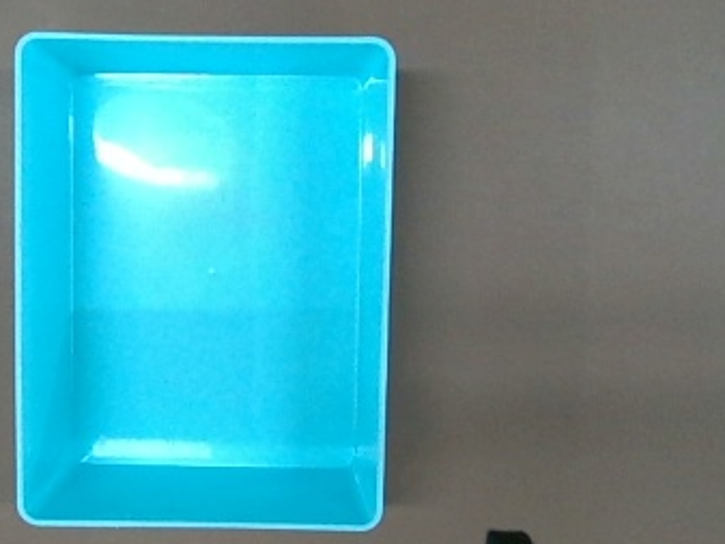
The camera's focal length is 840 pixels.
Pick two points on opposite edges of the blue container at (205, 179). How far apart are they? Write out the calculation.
Real span ≈ 32.4 cm
Edge pixels: (197, 525), (206, 37)
Apparent span = √((206 − 197)² + (525 − 37)²) = 488 px
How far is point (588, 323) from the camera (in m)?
0.642
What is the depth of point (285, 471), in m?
0.639
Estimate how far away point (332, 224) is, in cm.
63.5
